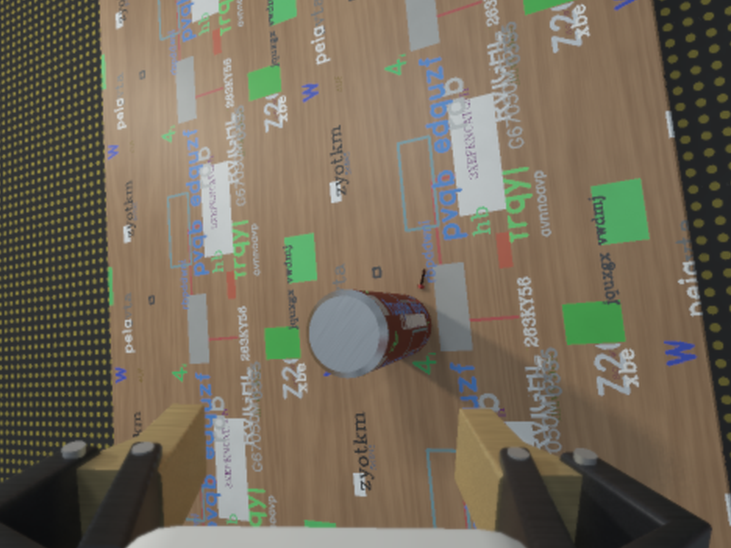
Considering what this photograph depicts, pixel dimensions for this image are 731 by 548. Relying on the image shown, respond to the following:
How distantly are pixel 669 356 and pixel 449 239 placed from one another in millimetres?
176

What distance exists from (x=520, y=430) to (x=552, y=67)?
0.934 feet

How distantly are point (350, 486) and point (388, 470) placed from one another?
0.039m

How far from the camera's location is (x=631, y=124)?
34.2 centimetres

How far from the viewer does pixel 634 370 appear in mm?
330

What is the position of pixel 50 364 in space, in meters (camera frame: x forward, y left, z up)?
(1.452, 1.074, -0.311)

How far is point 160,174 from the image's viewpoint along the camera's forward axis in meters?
0.493

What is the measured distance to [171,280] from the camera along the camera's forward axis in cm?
47.8

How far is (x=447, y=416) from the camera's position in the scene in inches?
14.60

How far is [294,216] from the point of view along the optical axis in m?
0.432

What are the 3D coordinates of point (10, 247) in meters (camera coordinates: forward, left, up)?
(1.564, 1.307, 0.095)

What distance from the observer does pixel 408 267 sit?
0.390 meters

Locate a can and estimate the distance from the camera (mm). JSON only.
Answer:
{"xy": [366, 330], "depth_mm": 258}

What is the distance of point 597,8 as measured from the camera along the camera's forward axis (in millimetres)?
355
